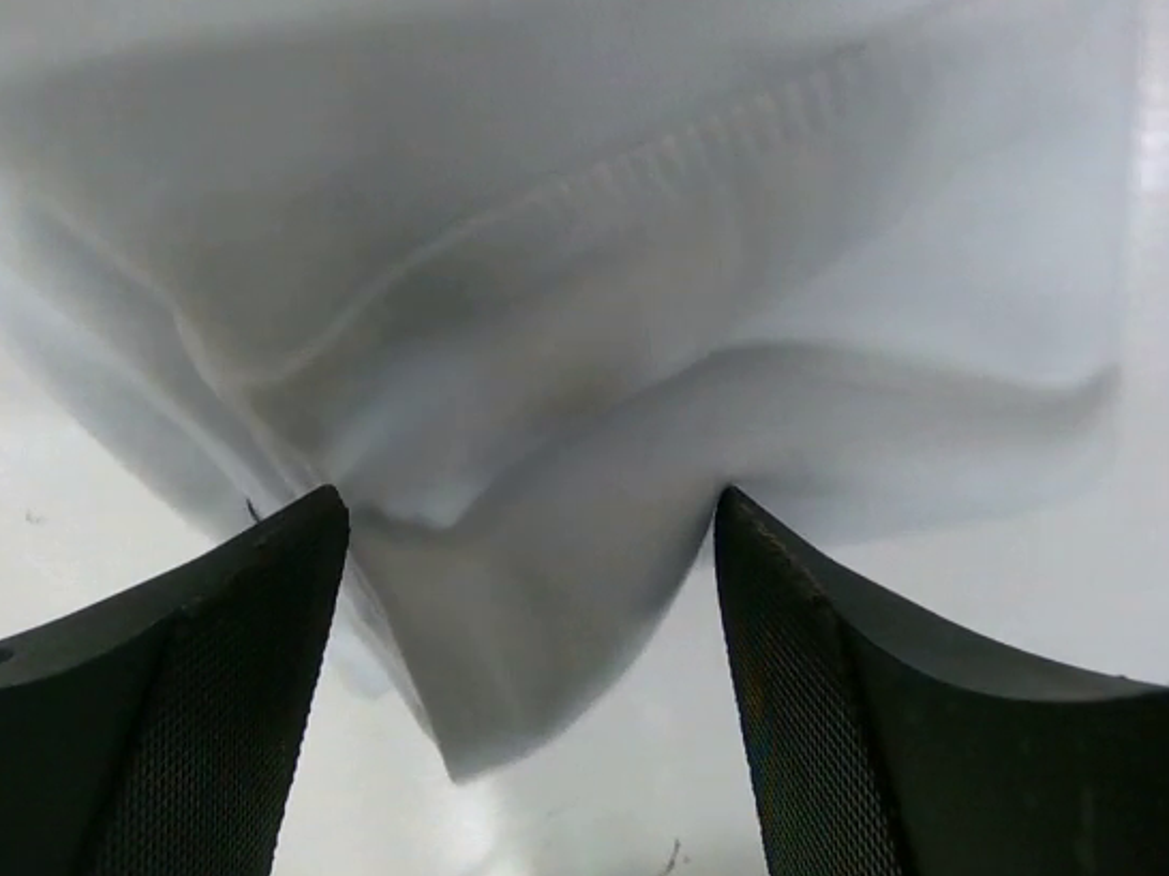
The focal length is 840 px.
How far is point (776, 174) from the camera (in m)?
0.140
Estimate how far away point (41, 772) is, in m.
0.062
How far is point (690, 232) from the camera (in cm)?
14.2
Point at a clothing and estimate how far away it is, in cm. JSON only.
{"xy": [581, 202], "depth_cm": 14.0}
